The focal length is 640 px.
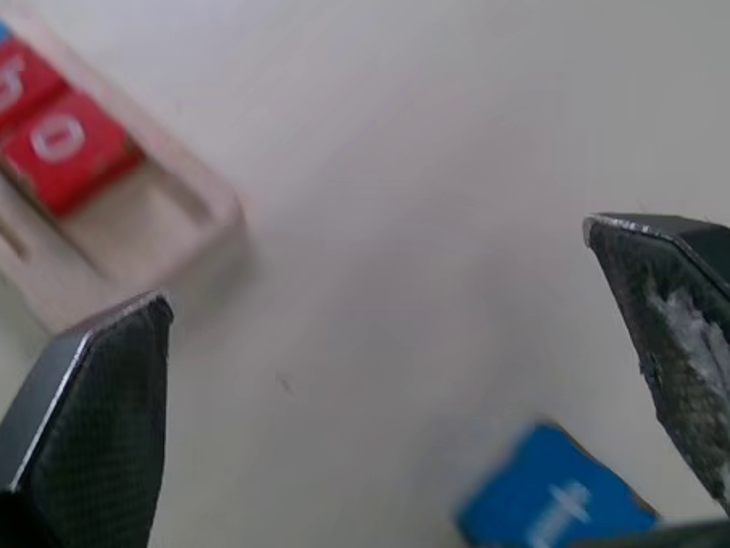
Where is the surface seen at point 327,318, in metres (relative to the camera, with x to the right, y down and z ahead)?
(-0.010, 0.011, 0.162)

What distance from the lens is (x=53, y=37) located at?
18.6cm

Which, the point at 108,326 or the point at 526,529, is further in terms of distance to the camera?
the point at 526,529

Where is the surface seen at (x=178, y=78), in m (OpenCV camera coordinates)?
(-0.059, -0.062, 0.194)

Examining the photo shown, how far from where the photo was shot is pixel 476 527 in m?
0.124

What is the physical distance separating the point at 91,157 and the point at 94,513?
0.120 m

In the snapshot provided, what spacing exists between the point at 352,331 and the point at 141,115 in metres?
0.089

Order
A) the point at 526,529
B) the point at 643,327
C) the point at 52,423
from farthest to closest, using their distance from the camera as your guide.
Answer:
the point at 526,529
the point at 643,327
the point at 52,423

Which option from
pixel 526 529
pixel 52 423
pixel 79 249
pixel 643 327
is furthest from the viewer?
pixel 79 249

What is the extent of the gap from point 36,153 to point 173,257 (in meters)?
0.047

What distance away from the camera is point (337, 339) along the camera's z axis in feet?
0.521

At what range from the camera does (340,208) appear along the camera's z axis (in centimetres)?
17.8

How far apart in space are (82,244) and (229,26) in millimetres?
94

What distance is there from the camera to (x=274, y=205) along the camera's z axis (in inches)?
6.95

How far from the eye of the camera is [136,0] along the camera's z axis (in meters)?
0.207

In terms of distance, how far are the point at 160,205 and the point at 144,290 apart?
0.026m

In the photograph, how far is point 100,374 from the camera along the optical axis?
0.246 feet

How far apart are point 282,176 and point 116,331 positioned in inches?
4.19

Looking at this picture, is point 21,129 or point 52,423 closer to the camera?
point 52,423

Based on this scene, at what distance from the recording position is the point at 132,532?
0.075 meters

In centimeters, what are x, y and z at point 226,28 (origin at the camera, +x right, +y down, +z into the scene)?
(-4.6, -8.2, 20.7)

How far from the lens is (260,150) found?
0.185m

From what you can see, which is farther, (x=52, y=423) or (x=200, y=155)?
(x=200, y=155)
